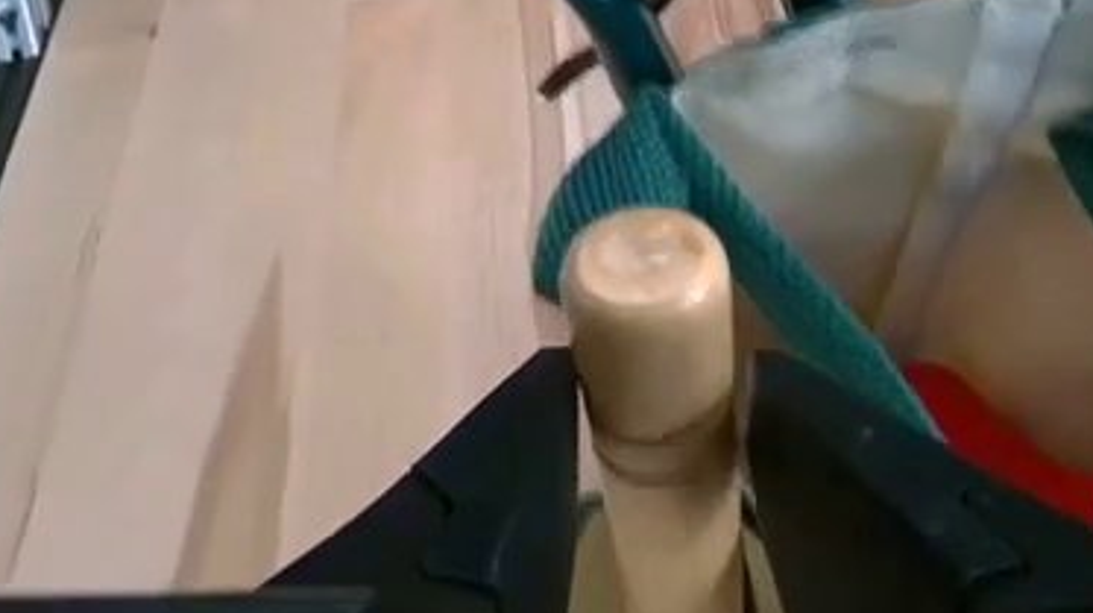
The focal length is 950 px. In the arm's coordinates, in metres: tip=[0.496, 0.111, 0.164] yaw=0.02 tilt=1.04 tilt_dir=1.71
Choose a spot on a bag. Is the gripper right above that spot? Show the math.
Bag: pixel (1021, 189)
Where the gripper would land: (681, 383)
Error right in the picture ~ 0.064 m
Error up in the picture ~ 0.068 m
Picture right, in the arm's axes = (cos(yaw), sin(yaw)) = (cos(0.02), sin(0.02)) = (1.000, 0.020)
Picture up, in the arm's axes = (-sin(yaw), cos(yaw)) = (-0.020, 1.000)
Move = error right * picture right + error up * picture up = 0.064 * (1.000, 0.020) + 0.068 * (-0.020, 1.000) = (0.063, 0.069) m
Goal = tip + move = (0.496, 0.111) + (0.063, 0.069) = (0.559, 0.180) m
Length of the move = sqrt(0.063**2 + 0.069**2) = 0.093 m
Lined up (within 0.02 m)? 0.093 >= 0.02, so no
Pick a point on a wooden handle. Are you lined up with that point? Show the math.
Wooden handle: pixel (643, 268)
Where the gripper would land: (681, 383)
Error right in the picture ~ -0.001 m
Error up in the picture ~ 0.004 m
Picture right, in the arm's axes = (cos(yaw), sin(yaw)) = (cos(0.02), sin(0.02)) = (1.000, 0.020)
Picture up, in the arm's axes = (-sin(yaw), cos(yaw)) = (-0.020, 1.000)
Move = error right * picture right + error up * picture up = -0.001 * (1.000, 0.020) + 0.004 * (-0.020, 1.000) = (-0.001, 0.004) m
Goal = tip + move = (0.496, 0.111) + (-0.001, 0.004) = (0.495, 0.115) m
Length of the move = sqrt((-0.001)**2 + 0.004**2) = 0.004 m
Lined up (within 0.02 m)? 0.004 < 0.02, so yes
